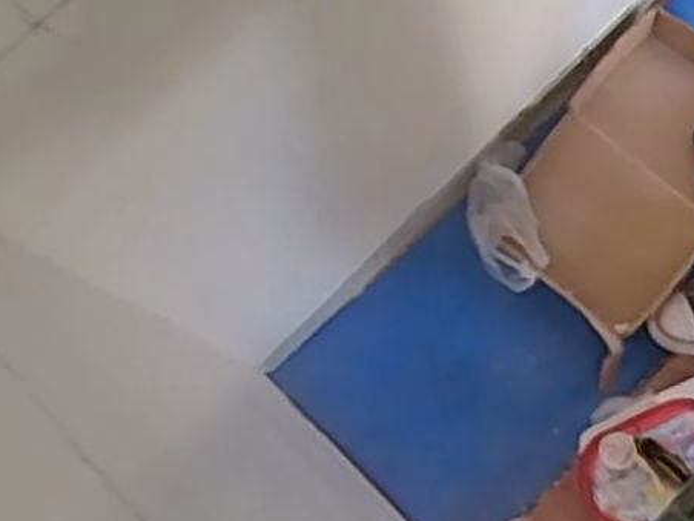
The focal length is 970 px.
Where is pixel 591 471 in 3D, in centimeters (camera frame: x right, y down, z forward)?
(28.1, 24.2, 109.5)

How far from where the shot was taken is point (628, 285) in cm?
125.4

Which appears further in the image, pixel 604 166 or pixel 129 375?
pixel 604 166

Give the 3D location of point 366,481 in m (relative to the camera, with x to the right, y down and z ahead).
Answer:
(0.026, 0.274, 1.231)

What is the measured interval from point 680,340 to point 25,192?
0.862 meters

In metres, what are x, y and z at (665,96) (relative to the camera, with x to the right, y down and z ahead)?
(0.444, -0.230, 1.302)

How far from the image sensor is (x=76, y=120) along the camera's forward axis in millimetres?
572

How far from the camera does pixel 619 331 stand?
1.242m

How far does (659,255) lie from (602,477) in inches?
12.93

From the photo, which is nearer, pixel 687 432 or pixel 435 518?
pixel 687 432

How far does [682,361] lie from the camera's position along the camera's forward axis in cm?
118.9

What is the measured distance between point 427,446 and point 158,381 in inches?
13.52

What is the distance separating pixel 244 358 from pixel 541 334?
0.383 meters

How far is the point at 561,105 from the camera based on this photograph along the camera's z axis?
132.8 centimetres

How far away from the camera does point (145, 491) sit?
1083 mm

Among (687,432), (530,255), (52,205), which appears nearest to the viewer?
(52,205)

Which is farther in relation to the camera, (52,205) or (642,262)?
(642,262)

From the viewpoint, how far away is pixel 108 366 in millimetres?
1125

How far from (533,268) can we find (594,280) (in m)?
0.100

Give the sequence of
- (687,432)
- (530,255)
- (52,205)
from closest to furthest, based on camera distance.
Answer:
(52,205)
(687,432)
(530,255)

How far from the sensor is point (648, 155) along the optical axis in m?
1.277

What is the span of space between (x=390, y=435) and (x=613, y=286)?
1.144 ft

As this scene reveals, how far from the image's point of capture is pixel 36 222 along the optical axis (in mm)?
619
